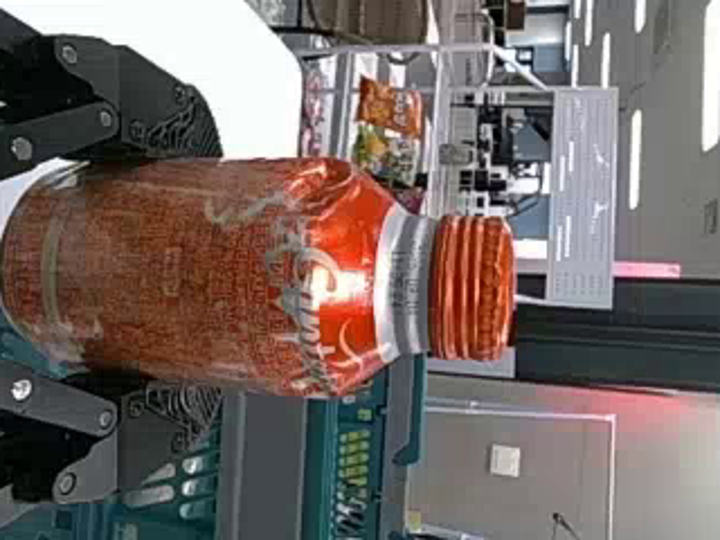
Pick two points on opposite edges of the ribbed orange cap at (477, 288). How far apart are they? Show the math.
Real size ≈ 2.3 cm
Opposite edges: (430, 288), (514, 288)
Size in the image = 514 - 430 = 84 px
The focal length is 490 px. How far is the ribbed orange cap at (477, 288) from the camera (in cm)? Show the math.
Distance from the camera = focal length × real size / size in the image = 490 × 2.3 / 84 = 13.4 cm
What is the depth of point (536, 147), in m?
8.30
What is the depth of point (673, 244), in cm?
448.3
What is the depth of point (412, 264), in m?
0.13
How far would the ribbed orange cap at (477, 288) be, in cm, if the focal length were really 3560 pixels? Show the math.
Distance from the camera = focal length × real size / size in the image = 3560 × 2.3 / 84 = 97.5 cm
